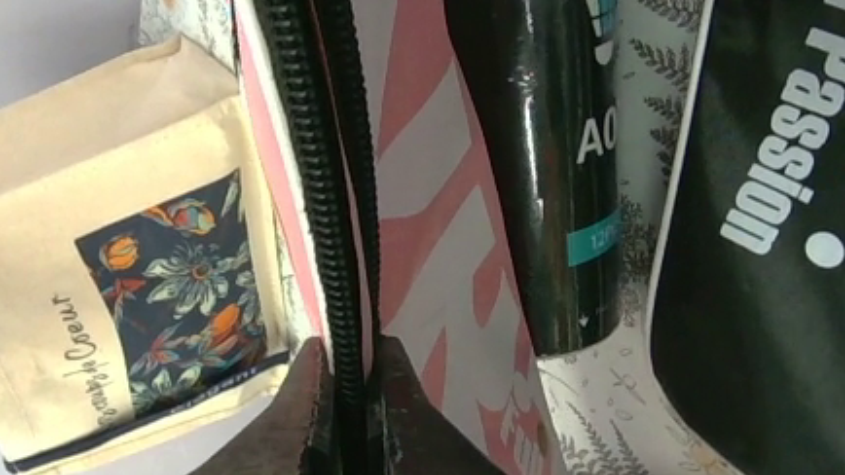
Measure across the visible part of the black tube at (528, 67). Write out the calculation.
Physical size ≈ 4.8 cm
Opposite edges: (464, 72), (606, 63)
Size in the image = √((606 − 464)² + (72 − 63)²) = 142 px
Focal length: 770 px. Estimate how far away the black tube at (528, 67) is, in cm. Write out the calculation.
Distance = focal length × physical size / size in the image = 770 × 4.8 / 142 = 26.0 cm
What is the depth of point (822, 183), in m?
0.211
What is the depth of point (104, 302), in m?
0.546
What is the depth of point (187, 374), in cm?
64.6
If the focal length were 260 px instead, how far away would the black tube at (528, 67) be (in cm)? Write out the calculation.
Distance = focal length × physical size / size in the image = 260 × 4.8 / 142 = 8.8 cm
